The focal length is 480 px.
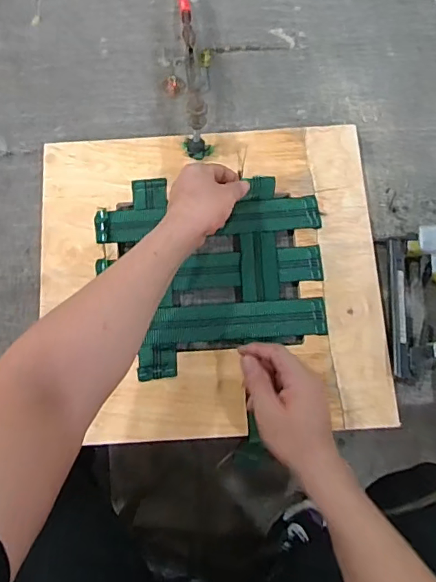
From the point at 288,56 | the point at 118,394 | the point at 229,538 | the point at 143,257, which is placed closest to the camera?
the point at 143,257

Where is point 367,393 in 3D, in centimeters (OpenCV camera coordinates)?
(17.5, 11.9, 58.5)

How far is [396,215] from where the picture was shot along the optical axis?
25.75 inches

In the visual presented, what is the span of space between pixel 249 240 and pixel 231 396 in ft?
0.64

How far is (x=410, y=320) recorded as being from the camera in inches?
24.46

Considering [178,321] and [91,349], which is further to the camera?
[178,321]

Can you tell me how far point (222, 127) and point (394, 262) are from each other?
30.4 cm

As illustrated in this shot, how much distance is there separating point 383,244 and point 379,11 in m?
0.40

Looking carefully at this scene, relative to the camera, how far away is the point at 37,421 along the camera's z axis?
0.36 meters

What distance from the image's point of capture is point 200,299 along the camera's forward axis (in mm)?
627

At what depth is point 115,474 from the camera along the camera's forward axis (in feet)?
3.42

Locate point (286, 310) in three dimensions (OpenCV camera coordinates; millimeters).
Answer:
(84, 23, 603)

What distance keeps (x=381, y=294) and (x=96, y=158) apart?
0.42 metres

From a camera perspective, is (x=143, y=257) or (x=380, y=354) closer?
(x=143, y=257)

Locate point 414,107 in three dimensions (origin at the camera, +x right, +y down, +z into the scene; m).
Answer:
(0.287, -0.268, 0.698)

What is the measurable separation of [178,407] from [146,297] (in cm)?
16.6

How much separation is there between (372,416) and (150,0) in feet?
2.31

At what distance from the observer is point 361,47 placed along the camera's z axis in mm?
732

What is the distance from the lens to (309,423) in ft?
1.63

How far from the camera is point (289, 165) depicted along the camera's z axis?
658 mm

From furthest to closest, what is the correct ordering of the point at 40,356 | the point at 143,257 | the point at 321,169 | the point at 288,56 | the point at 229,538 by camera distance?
the point at 229,538
the point at 288,56
the point at 321,169
the point at 143,257
the point at 40,356

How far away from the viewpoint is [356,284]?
2.018 feet

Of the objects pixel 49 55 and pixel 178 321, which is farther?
pixel 49 55
